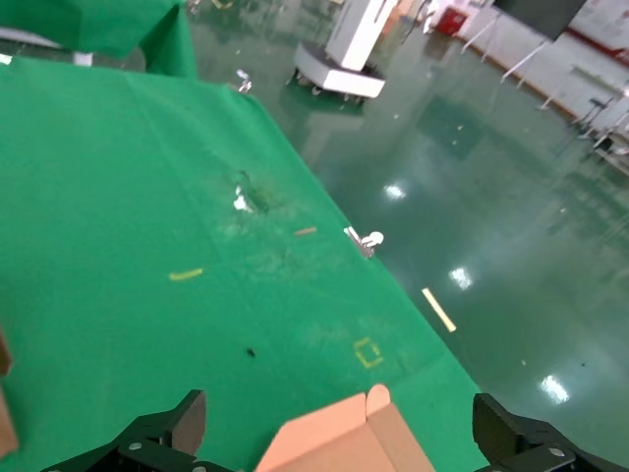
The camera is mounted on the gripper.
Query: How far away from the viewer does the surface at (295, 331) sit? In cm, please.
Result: Estimated at 53.2 centimeters.
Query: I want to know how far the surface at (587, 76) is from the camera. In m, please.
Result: It's 5.470 meters away.
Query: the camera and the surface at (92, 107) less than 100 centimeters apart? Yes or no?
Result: Yes
